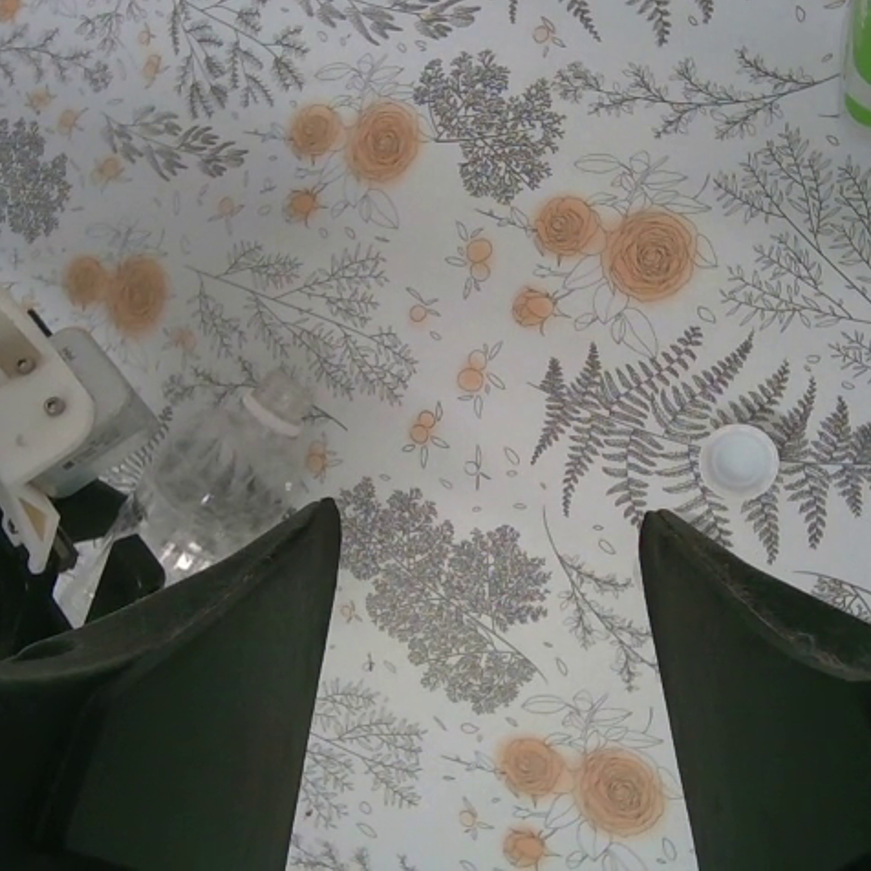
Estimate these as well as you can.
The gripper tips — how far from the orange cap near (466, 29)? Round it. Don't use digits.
orange cap not found
Point to a white bottle cap.
(736, 462)
